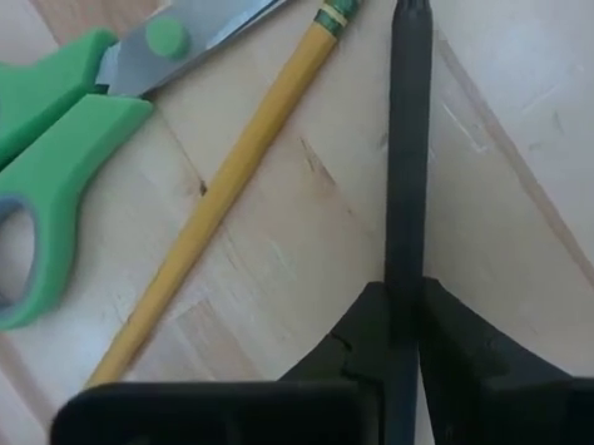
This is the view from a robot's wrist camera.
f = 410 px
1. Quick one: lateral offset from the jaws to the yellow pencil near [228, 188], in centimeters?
4cm to the left or so.
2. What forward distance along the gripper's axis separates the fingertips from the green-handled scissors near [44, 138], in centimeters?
About 1cm along the axis.
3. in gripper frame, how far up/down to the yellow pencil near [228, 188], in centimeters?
In the gripper frame, the vertical correction needed to align with the yellow pencil near [228, 188] is 3cm up.
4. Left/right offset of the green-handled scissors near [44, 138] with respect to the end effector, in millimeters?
92mm to the left to line up with the green-handled scissors near [44, 138].
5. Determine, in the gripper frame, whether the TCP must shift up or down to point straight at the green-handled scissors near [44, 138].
In the end effector's frame, the vertical direction toward the green-handled scissors near [44, 138] is up.
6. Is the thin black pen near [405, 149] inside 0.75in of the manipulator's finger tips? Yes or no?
no
